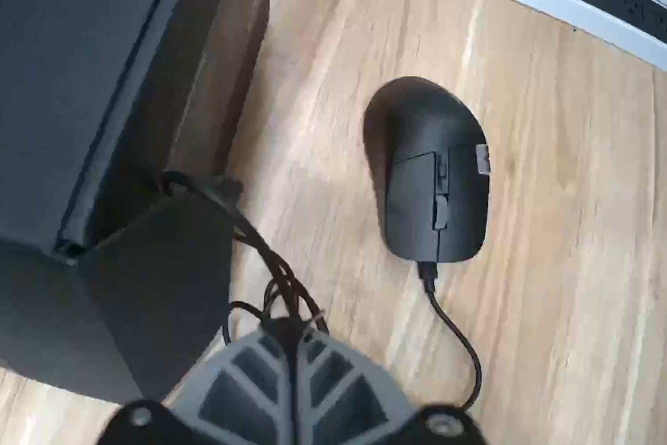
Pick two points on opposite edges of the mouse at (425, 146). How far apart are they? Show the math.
True size: about 11.7 cm
Opposite edges: (412, 76), (448, 262)
Size in the image = sqrt((448 - 412)^2 + (262 - 76)^2) = 189 px
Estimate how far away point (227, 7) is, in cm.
17.8
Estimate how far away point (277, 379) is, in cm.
8.7
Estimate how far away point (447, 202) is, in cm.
23.6
